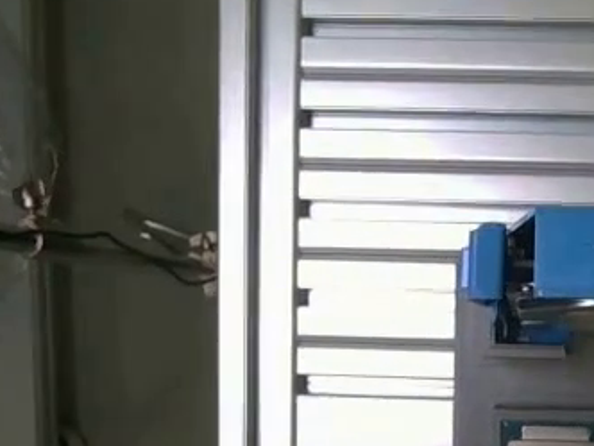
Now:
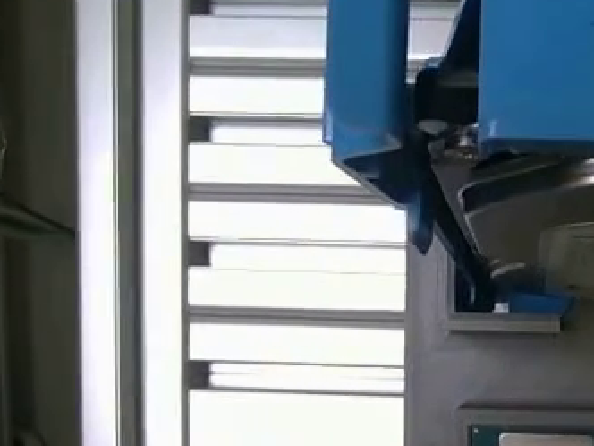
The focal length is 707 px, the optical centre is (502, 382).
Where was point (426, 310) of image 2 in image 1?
[470, 339]
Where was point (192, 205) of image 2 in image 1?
[301, 262]
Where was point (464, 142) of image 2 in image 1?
[524, 289]
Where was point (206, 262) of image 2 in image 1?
[307, 303]
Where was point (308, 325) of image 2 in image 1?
[384, 348]
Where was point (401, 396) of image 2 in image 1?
[452, 400]
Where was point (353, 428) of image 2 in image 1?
[415, 423]
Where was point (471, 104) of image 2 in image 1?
[529, 275]
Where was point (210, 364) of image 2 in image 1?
[308, 377]
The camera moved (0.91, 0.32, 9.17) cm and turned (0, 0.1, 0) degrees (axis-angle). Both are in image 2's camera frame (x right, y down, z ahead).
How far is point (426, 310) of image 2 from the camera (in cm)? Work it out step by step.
In image 1: (470, 339)
Lens distortion: small
Corrected for the turn = (470, 339) rotated by (0, -0.1, 0) degrees = (469, 339)
Parallax in x = 469 - 426 = 43 px
Pixels from centre = 469 - 502 = -33 px
Depth = (focal length * move right - pixels from centre * move ahead) / parallax = (707 * 0.91 - (-33) * 9.17) / 43 = (643.37 - (-302.61)) / 43 = 945.98 / 43 = 22.0 cm
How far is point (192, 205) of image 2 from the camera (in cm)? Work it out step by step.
In image 1: (301, 262)
Lens distortion: small
Corrected for the turn = (301, 262) rotated by (0, -0.1, 0) degrees = (300, 262)
Parallax in x = 300 - 192 = 108 px
Pixels from centre = 300 - 502 = -202 px
Depth = (focal length * move right - pixels from centre * move ahead) / parallax = (707 * 0.91 - (-202) * 9.17) / 108 = (643.37 - (-1852.34)) / 108 = 2495.71 / 108 = 23.1 cm
